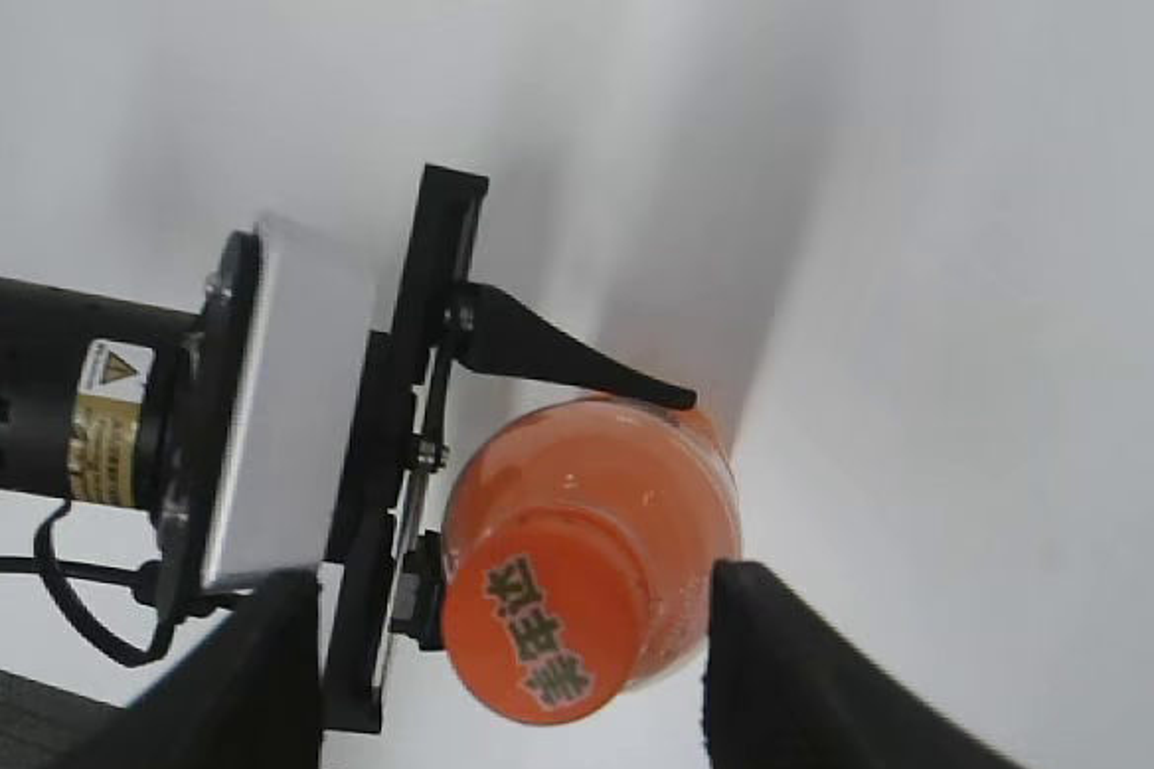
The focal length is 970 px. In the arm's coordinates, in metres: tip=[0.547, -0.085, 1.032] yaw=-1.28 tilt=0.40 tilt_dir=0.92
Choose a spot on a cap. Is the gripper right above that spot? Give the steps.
Cap: pixel (542, 629)
Where the gripper would land: (546, 600)
Error right in the image ≈ -0.001 m
Error up in the image ≈ -0.004 m
Image right, in the arm's axes = (cos(yaw), sin(yaw)) = (cos(-1.28), sin(-1.28)) = (0.287, -0.958)
Image up, in the arm's axes = (-sin(yaw), cos(yaw)) = (0.958, 0.287)
Move = error right * image right + error up * image up = -0.001 * (0.287, -0.958) + (-0.004) * (0.958, 0.287) = (-0.004, 0.000) m
New position = tip + move = (0.547, -0.085) + (-0.004, 0.000) = (0.543, -0.085) m
Distance to move = sqrt((-0.004)^2 + 0.000^2) = 0.004 m
Lined up (within 0.02 m)? 0.004 < 0.02, so yes
